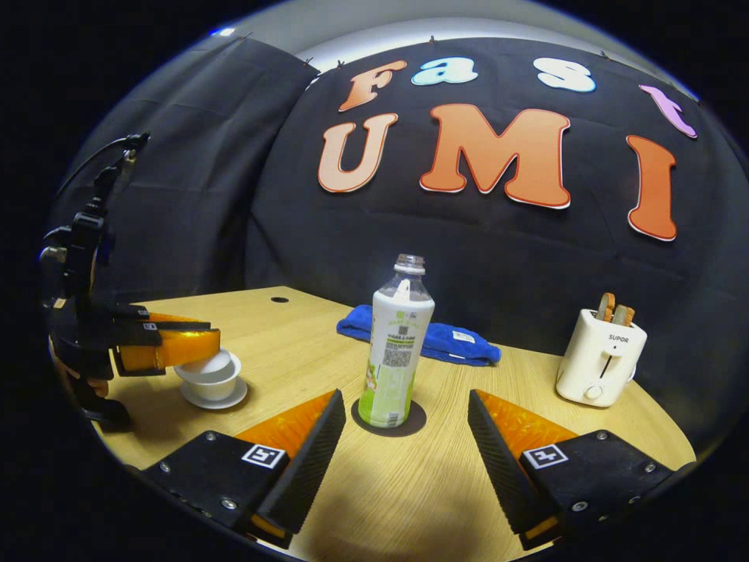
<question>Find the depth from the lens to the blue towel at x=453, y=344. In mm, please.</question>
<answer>Maybe 493 mm.</answer>
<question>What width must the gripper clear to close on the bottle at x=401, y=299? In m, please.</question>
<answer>Something like 0.050 m.</answer>
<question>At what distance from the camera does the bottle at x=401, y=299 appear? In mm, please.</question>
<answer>I'd say 221 mm.</answer>
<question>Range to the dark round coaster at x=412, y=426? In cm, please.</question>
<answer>About 27.1 cm from the camera.</answer>
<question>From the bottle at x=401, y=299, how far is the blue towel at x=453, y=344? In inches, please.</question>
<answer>Somewhere around 12.4 in.</answer>
